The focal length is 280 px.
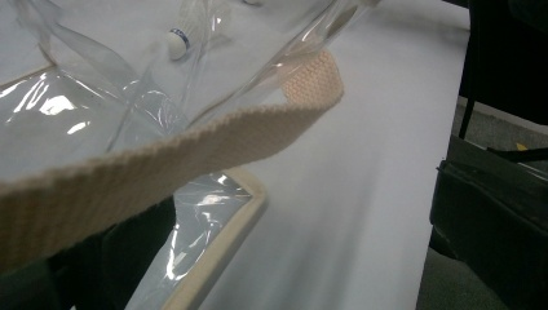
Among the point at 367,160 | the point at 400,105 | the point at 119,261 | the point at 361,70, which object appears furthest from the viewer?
the point at 361,70

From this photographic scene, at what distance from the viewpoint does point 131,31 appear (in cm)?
30.4

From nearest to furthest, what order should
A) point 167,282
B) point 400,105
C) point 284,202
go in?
point 167,282
point 284,202
point 400,105

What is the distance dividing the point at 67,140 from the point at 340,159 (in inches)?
7.99

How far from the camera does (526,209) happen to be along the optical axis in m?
0.061

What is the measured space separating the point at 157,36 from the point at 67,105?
0.126 metres

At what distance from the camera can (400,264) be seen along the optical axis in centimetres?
17.5

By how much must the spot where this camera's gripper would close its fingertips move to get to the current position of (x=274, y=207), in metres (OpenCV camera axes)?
(-0.009, 0.027, 0.074)

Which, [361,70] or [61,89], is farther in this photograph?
[361,70]

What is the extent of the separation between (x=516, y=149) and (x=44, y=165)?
168.3 cm

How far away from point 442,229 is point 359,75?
253 millimetres

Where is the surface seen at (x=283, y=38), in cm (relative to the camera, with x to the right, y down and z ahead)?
(1.1, -14.2, 33.9)

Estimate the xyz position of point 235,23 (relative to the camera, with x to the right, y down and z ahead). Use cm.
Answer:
(-4.8, -16.3, 34.6)

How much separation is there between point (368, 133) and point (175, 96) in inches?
6.84

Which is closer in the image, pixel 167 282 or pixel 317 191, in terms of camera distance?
pixel 167 282

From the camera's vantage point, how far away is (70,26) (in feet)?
0.966

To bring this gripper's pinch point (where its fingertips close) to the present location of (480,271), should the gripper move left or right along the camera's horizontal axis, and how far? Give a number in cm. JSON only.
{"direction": "right", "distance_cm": 4.3}

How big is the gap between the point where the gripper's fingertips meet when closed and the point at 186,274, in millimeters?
81

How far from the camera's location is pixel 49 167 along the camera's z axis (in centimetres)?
18.4

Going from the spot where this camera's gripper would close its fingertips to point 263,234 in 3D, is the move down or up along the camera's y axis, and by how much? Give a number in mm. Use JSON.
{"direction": "down", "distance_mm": 42}

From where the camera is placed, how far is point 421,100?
29.2 centimetres

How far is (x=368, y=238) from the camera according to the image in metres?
0.183

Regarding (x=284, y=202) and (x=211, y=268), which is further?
(x=284, y=202)

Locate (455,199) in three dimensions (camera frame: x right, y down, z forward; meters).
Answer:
(0.050, 0.012, 0.077)

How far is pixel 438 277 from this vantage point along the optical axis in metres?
0.313

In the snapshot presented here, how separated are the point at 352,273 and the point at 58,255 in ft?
0.499

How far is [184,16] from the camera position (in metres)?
0.341
